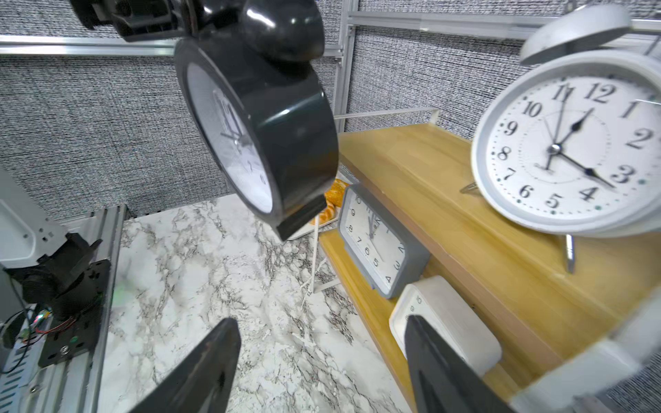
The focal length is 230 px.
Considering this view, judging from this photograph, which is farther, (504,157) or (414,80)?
(414,80)

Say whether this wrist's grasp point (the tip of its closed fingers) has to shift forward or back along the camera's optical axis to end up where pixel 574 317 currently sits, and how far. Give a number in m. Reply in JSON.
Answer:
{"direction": "forward", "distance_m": 0.036}

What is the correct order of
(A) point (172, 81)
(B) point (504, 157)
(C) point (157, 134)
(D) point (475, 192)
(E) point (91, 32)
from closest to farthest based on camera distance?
(B) point (504, 157)
(D) point (475, 192)
(E) point (91, 32)
(A) point (172, 81)
(C) point (157, 134)

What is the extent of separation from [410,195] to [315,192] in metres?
0.125

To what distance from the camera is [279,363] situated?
1.328 ft

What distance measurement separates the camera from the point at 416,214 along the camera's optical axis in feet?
0.652

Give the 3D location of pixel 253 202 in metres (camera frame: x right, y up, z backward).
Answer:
(-0.045, -0.001, -0.151)

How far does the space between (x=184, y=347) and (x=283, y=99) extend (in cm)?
48.6

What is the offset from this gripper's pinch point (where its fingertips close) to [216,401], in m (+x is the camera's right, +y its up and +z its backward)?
(-0.037, -0.014, 0.016)

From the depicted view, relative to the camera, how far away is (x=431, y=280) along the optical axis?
25.8 cm

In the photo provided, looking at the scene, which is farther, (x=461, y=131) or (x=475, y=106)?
(x=461, y=131)

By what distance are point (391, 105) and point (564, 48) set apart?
59.1 cm

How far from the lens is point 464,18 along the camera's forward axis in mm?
451

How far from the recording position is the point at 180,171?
739 mm

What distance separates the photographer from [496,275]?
0.153 meters

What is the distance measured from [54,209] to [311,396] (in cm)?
80.2

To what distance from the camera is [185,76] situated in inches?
5.26

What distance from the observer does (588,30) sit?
5.25 inches

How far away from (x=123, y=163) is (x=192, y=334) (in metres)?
0.509

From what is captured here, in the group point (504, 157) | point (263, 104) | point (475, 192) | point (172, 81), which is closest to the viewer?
point (263, 104)

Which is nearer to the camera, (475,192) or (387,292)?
(475,192)

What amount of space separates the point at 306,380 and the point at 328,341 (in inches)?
2.80

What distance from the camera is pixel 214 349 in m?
0.076

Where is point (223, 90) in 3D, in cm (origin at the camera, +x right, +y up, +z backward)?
(-4.3, 4.5, -10.1)

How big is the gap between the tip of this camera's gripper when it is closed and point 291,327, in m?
0.408

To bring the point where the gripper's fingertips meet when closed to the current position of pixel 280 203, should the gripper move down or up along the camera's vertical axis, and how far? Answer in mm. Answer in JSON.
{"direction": "up", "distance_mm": 49}

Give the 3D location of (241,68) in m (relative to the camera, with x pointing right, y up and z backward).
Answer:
(-0.035, 0.053, -0.099)
